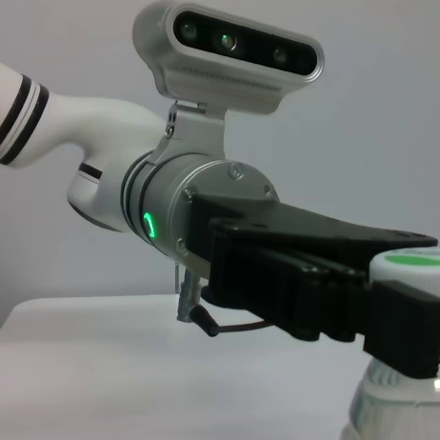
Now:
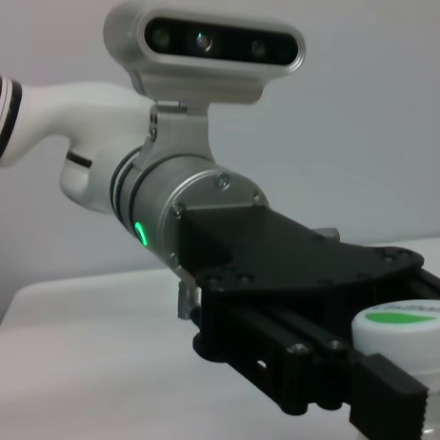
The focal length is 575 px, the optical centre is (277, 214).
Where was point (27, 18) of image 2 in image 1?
[56, 36]
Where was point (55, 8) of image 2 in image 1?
[85, 28]
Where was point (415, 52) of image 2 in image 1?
[431, 99]
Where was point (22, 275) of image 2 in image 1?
[22, 290]
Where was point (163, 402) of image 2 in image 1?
[156, 422]
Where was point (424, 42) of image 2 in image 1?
[439, 89]
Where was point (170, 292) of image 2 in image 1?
[170, 317]
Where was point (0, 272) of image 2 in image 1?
[0, 285]
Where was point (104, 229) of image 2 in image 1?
[109, 249]
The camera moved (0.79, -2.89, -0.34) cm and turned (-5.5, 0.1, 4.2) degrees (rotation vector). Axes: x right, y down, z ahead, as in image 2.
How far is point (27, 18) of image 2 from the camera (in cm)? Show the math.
In image 1: (56, 36)
Lens distortion: small
Corrected for the turn = (56, 36) rotated by (5.5, -0.1, -4.2) degrees = (32, -9)
Shift in y = -9 - 18 = -27 px
Pixels from centre = -9 - 214 = -223 px
Depth = (focal length * move down - pixels from centre * move ahead) / shift = (575 * (-2.89) - (-223) * (-0.34)) / (-27) = (-1661.75 - 75.82) / (-27) = -1737.57 / (-27) = 64.4 cm
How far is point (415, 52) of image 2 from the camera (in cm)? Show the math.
In image 1: (431, 99)
Lens distortion: small
Corrected for the turn = (431, 99) rotated by (5.5, -0.1, -4.2) degrees = (423, 29)
Shift in y = 29 - 52 = -23 px
Pixels from centre = 29 - 214 = -185 px
Depth = (focal length * move down - pixels from centre * move ahead) / shift = (575 * (-2.89) - (-185) * (-0.34)) / (-23) = (-1661.75 - 62.9) / (-23) = -1724.65 / (-23) = 75.0 cm
